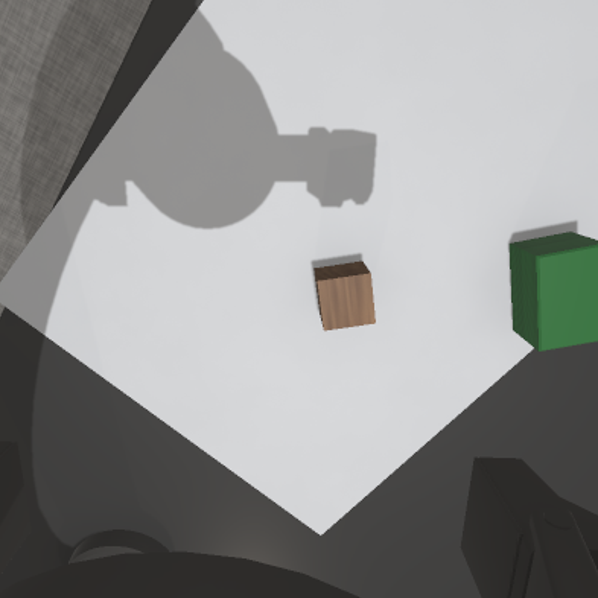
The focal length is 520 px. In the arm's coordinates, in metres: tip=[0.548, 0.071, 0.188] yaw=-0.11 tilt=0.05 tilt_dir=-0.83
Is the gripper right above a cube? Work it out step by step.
Cube: at (344, 295)
Where the gripper would land: (264, 257)
Gap right in the image ~ 0.049 m
Gap up in the image ~ -0.017 m
Image right, in the arm's axes = (cos(yaw), sin(yaw)) = (cos(-0.11), sin(-0.11)) = (0.994, -0.110)
Image up, in the arm's axes = (-sin(yaw), cos(yaw)) = (0.110, 0.994)
Move = gap right * image right + gap up * image up = 0.049 * (0.994, -0.110) + (-0.017) * (0.110, 0.994) = (0.047, -0.022) m
Target = tip + move = (0.548, 0.071) + (0.047, -0.022) = (0.595, 0.049) m
Length of the move = sqrt(0.047**2 + (-0.022)**2) = 0.052 m
Lined up (within 0.02 m)? 0.052 >= 0.02, so no
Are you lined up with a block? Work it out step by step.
Block: at (559, 289)
Where the gripper would land: (264, 257)
Gap right in the image ~ 0.173 m
Gap up in the image ~ -0.009 m
Image right, in the arm's axes = (cos(yaw), sin(yaw)) = (cos(-0.11), sin(-0.11)) = (0.994, -0.110)
Image up, in the arm's axes = (-sin(yaw), cos(yaw)) = (0.110, 0.994)
Move = gap right * image right + gap up * image up = 0.173 * (0.994, -0.110) + (-0.009) * (0.110, 0.994) = (0.171, -0.028) m
Target = tip + move = (0.548, 0.071) + (0.171, -0.028) = (0.719, 0.043) m
Length of the move = sqrt(0.171**2 + (-0.028)**2) = 0.173 m
Lined up (within 0.02 m)? 0.173 >= 0.02, so no
